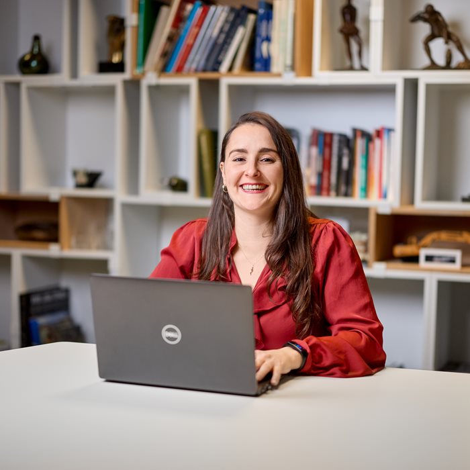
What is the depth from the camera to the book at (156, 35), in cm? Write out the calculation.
Edge pixels: (166, 5), (145, 72)
Actual size across the view ≈ 31.3 cm
Size in the image = √((166 − 145)² + (72 − 5)²) = 70 px
Focal length ≈ 710 px
Depth = focal length × actual size / size in the image = 710 × 31.3 / 70 = 317.5 cm
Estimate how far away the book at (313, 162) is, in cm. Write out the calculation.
Edge pixels: (313, 129), (311, 195)
Actual size across the view ≈ 28.0 cm
Size in the image = √((313 − 311)² + (195 − 129)²) = 66 px
Depth = focal length × actual size / size in the image = 710 × 28.0 / 66 = 301.2 cm
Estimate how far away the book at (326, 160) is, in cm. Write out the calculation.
Edge pixels: (328, 132), (324, 195)
Actual size across the view ≈ 26.8 cm
Size in the image = √((328 − 324)² + (195 − 132)²) = 63 px
Depth = focal length × actual size / size in the image = 710 × 26.8 / 63 = 302.0 cm
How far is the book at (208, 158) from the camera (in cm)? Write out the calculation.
Edge pixels: (207, 128), (207, 197)
Actual size across the view ≈ 30.2 cm
Size in the image = 197 − 128 = 69 px
Depth = focal length × actual size / size in the image = 710 × 30.2 / 69 = 310.8 cm
